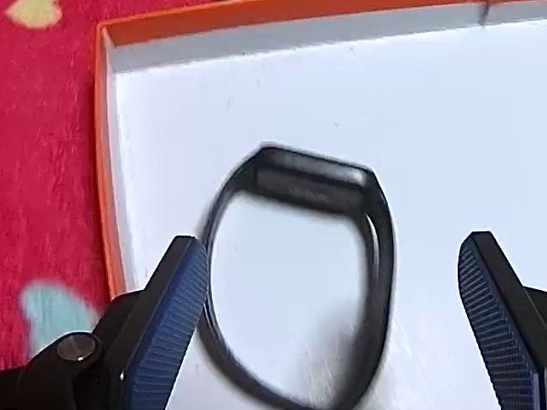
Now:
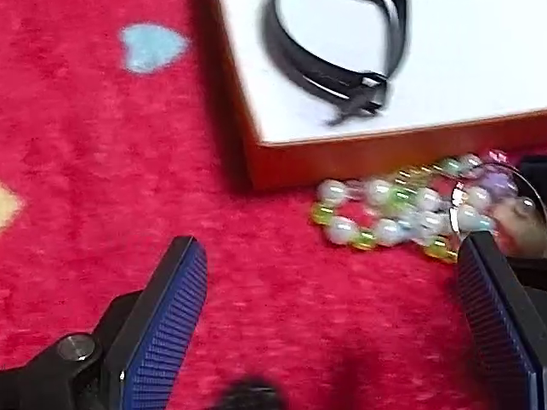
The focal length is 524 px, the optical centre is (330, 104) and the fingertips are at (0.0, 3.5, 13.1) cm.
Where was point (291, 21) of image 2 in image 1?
[225, 305]
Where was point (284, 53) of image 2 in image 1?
[217, 354]
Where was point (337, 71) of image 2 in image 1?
[286, 401]
